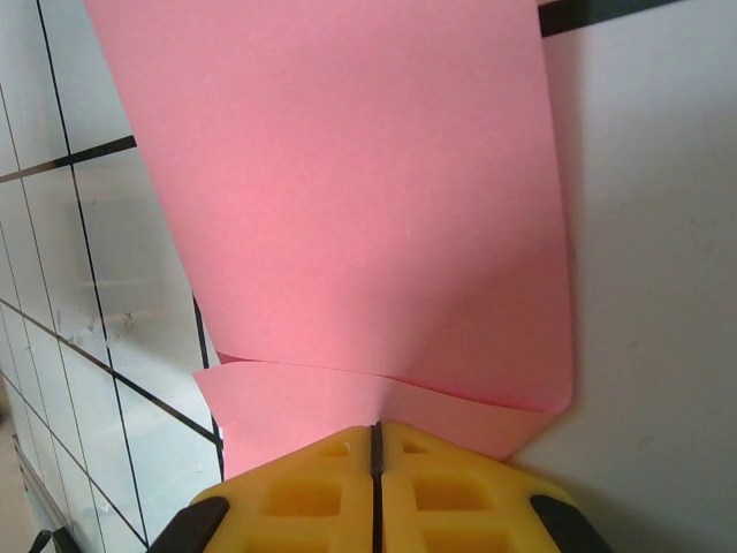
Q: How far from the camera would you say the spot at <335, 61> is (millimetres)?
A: 76 millimetres
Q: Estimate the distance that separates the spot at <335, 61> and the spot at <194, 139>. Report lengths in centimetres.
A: 5.6 centimetres
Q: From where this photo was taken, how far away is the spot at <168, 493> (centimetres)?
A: 19.9 centimetres
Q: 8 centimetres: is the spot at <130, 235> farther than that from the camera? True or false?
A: True
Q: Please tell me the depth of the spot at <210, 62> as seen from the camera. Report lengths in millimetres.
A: 101 millimetres
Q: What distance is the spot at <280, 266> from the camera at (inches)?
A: 4.0 inches
